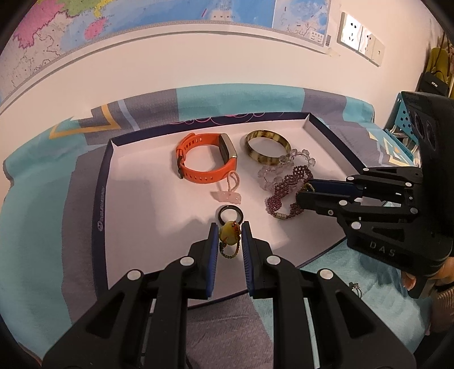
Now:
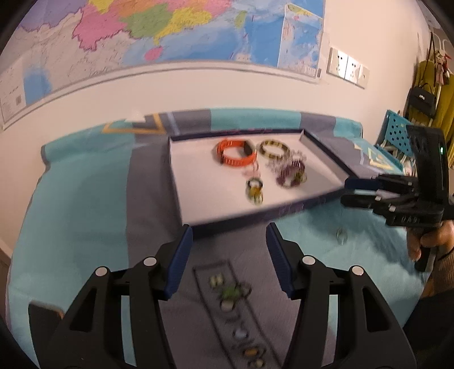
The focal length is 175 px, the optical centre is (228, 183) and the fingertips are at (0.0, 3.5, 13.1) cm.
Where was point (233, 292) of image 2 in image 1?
out of view
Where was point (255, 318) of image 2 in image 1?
out of view
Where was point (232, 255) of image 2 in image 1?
[189, 341]
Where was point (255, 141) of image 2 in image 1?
[238, 133]
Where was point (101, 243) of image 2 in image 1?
[46, 297]
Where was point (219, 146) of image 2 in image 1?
[179, 148]
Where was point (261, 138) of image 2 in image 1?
[248, 128]
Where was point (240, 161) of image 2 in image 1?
[208, 173]
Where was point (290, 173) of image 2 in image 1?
[289, 191]
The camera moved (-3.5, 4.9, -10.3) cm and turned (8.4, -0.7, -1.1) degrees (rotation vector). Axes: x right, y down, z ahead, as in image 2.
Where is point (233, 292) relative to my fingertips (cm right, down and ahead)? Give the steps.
Same point in image 1: out of view, so can't triangulate
Depth by eye: about 14.0 cm
Right of the camera: about 0.4 cm
Down from the camera: about 10.1 cm
From the fingertips = (right, down, depth) - fingertips = (0.4, 10.1, 14.0) - (0.0, 3.5, 13.1) = (0.4, 6.6, 0.9) cm
Between the fingers? no
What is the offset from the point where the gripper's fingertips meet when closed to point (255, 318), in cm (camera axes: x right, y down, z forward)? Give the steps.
Same point in image 1: out of view, so can't triangulate
Depth by eye: about 12.0 cm
Right of the camera: about 2.4 cm
Down from the camera: about 12.0 cm
From the fingertips = (right, down, depth) - fingertips = (2.4, 12.0, 12.0) - (0.0, 3.5, 13.1) = (2.4, 8.5, -1.1) cm
Between the fingers? no
